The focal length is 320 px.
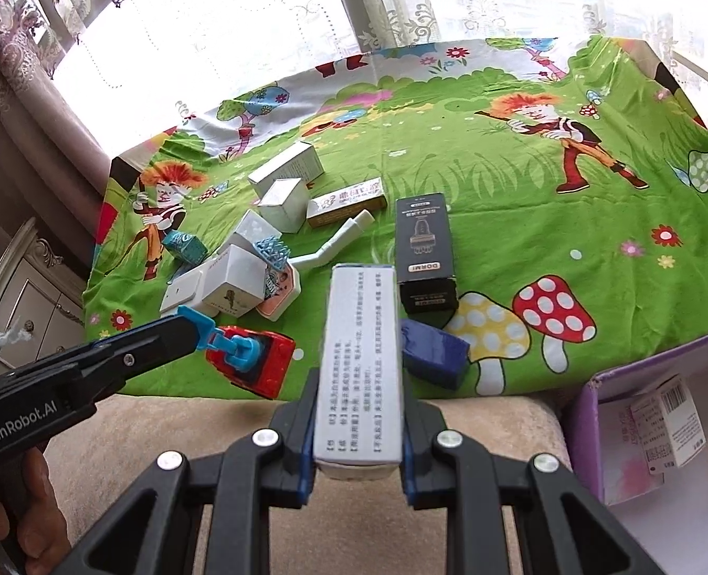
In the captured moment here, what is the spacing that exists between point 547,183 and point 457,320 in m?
0.17

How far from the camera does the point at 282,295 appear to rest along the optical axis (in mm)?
252

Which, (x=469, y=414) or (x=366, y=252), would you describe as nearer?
(x=469, y=414)

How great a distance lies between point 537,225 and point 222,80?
70.4 centimetres

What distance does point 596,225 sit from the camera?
0.21 metres

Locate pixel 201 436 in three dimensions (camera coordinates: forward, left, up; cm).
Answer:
(15.1, 8.5, -8.2)

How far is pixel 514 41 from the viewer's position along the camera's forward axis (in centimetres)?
44.3

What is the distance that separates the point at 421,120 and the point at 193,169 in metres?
0.41

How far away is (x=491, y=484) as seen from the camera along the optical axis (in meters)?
0.06

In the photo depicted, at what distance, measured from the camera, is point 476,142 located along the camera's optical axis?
333 mm

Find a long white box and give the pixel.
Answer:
(360, 360)

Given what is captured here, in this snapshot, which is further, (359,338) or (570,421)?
(570,421)

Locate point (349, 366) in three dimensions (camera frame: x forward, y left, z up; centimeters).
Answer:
(9.2, 0.1, -2.3)

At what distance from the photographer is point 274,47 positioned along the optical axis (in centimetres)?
53.2

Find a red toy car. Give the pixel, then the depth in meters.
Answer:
(255,361), 0.151 meters

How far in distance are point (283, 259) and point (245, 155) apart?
0.38m

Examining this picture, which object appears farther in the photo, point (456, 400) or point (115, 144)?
point (115, 144)

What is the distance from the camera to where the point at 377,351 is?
0.310ft

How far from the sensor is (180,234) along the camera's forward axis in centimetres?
35.4
